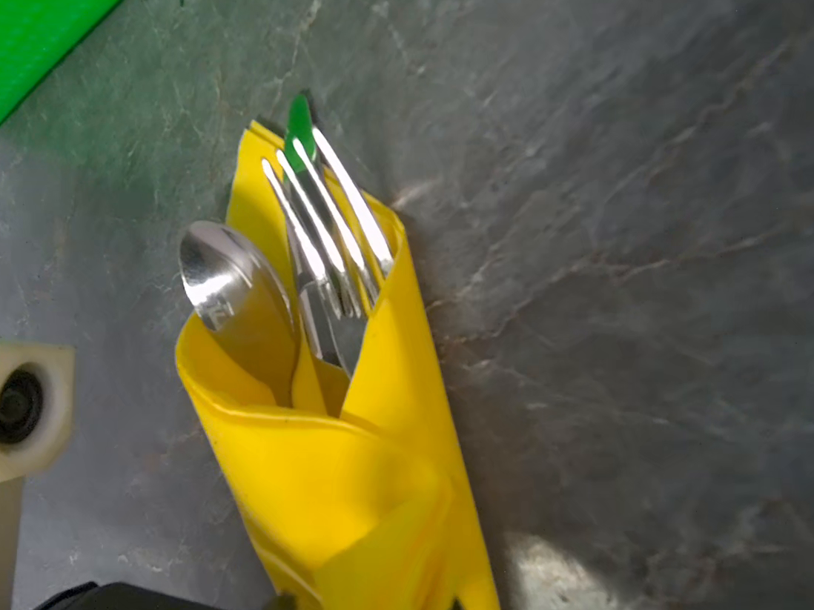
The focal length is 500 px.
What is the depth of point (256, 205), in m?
0.14
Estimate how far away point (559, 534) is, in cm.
10.3
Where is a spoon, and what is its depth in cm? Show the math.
Position in the image: (229, 276)
Opposite edges: (213, 335), (281, 284)
Size in pixels = √((281 - 213)² + (335 - 284)²) = 85 px
Actual size ≈ 2.2 cm
Depth = focal length · actual size / size in pixels = 500 · 2.2 / 85 = 12.9 cm
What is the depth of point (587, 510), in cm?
9.9
